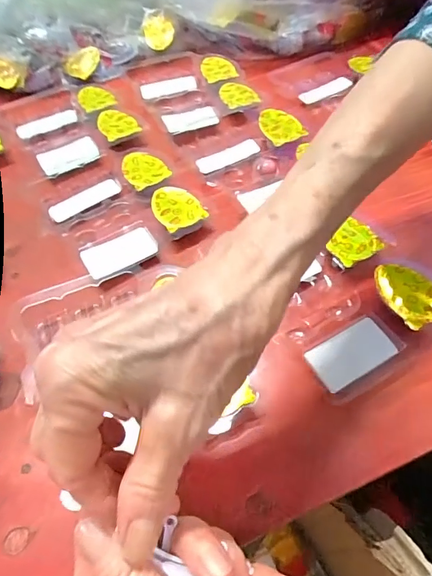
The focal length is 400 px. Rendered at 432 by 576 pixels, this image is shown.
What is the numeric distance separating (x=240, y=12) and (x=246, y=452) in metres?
0.500

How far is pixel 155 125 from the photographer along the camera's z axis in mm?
428

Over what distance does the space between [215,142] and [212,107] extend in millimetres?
46

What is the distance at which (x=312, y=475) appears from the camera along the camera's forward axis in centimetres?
23.3

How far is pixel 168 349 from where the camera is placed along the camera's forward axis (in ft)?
0.444

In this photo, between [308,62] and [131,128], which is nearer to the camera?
[131,128]

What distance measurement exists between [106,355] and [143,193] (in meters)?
0.260

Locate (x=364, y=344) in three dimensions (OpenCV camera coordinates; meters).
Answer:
(0.096, 0.036, 0.261)

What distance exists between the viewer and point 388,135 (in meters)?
0.179

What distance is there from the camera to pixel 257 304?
0.139 m

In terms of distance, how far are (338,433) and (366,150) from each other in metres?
0.164

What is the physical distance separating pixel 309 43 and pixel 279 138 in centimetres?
20.6

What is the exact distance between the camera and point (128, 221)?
1.182 ft

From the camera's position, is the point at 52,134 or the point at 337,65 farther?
the point at 337,65

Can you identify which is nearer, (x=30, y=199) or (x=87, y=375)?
(x=87, y=375)

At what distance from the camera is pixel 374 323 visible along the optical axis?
0.885 ft

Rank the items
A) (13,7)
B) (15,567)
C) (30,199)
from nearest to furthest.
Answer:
(15,567) < (30,199) < (13,7)

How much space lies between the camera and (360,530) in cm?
26.4

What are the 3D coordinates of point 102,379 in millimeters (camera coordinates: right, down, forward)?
(-37, 30, 132)

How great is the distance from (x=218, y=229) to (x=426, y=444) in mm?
221

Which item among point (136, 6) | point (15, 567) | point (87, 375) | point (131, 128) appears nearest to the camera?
point (87, 375)

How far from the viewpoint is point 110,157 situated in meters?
0.408

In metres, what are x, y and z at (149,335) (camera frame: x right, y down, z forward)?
(-0.023, 0.016, 0.137)
